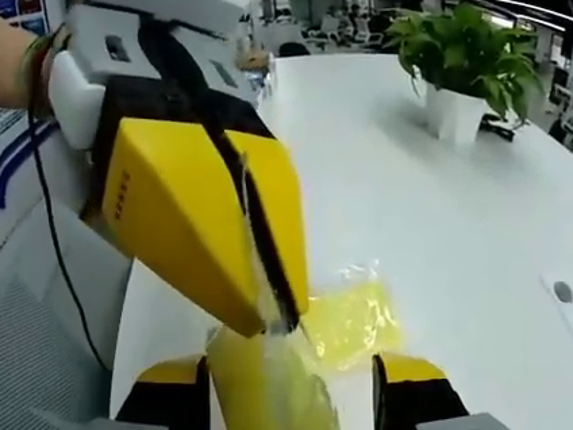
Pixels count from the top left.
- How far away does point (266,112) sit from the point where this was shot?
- 30.4 inches
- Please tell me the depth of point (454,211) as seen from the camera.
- 15.8 inches
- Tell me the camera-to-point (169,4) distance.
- 3.5 inches
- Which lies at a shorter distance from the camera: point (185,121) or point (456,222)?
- point (185,121)
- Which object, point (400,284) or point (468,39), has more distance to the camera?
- point (468,39)
